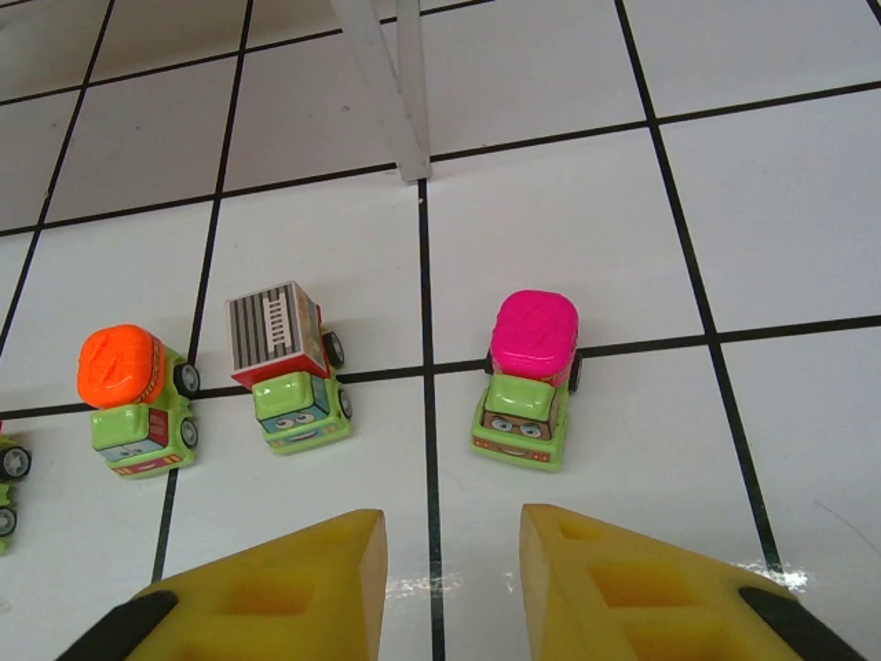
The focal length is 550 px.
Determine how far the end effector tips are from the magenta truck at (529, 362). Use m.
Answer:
0.077
